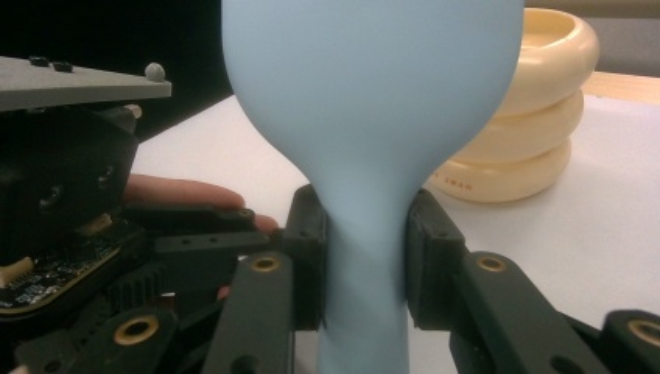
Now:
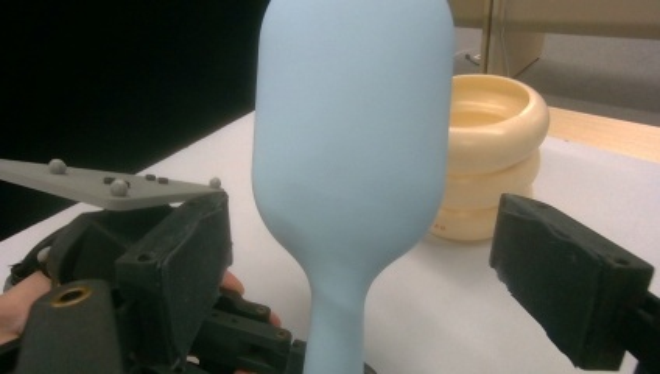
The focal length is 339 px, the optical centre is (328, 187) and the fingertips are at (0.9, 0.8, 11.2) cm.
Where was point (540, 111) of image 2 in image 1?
[590, 37]
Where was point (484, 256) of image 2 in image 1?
[518, 219]
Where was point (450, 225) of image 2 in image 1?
[476, 184]
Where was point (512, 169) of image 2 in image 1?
[554, 108]
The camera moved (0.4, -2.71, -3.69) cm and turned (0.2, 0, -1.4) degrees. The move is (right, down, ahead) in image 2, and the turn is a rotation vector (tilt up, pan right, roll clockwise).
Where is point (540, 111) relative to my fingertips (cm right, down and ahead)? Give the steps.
In image 1: (590, 37)
Lens distortion: small
Corrected for the turn = (590, 37) rotated by (-0.2, 0, 1.4) degrees = (593, 45)
Parallax in y = 45 - 111 = -66 px
Pixels from centre = 45 - 187 = -142 px
Depth = (focal length · move down - pixels from centre · move ahead) / parallax = (339 · (-2.71) - (-142) · (-3.69)) / (-66) = (-918.69 - 523.98) / (-66) = -1442.67 / (-66) = 21.9 cm
Right of the camera ≈ 13.9 cm
Down from the camera ≈ -5.0 cm
Offset = (right, down, depth) - fingertips = (13.9, -5.0, 21.9) - (0.9, 0.8, 11.2) = (13.0, -5.8, 10.7) cm
If I closed now, would that point be between the fingertips? no
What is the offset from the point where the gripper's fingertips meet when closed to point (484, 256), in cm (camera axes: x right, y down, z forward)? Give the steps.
In image 1: (518, 219)
Lens distortion: small
Corrected for the turn = (518, 219) rotated by (-0.2, 0, 1.4) degrees = (517, 225)
Parallax in x = 517 - 484 = 33 px
Pixels from centre = 517 - 328 = 189 px
Depth = (focal length · move right - pixels from centre · move ahead) / parallax = (339 · 0.4 - 189 · (-3.69)) / 33 = (135.6 - (-697.41)) / 33 = 833.01 / 33 = 25.2 cm
Right of the camera = (x - centre x) · depth / focal length = (484 - 328) · 25.2 / 339 = 11.6 cm
Down from the camera = (y - centre y) · depth / focal length = (256 - 187) · 25.2 / 339 = 5.1 cm
Offset = (right, down, depth) - fingertips = (11.6, 5.1, 25.2) - (0.9, 0.8, 11.2) = (10.7, 4.3, 14.0) cm
If I closed now, would that point be between the fingertips? no
